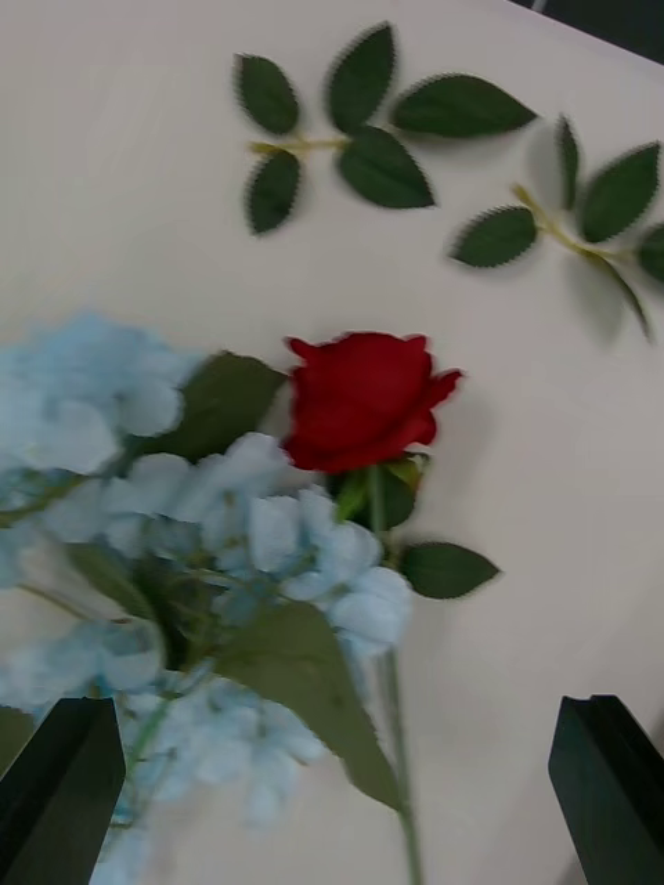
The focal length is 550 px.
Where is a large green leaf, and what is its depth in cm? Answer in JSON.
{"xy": [450, 105], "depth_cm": 27.7}
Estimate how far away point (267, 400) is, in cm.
29.6
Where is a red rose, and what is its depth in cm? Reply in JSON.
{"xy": [353, 401], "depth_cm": 24.8}
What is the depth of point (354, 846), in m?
0.322
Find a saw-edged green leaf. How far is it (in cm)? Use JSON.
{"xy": [379, 168], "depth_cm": 28.2}
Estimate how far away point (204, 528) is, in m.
0.267
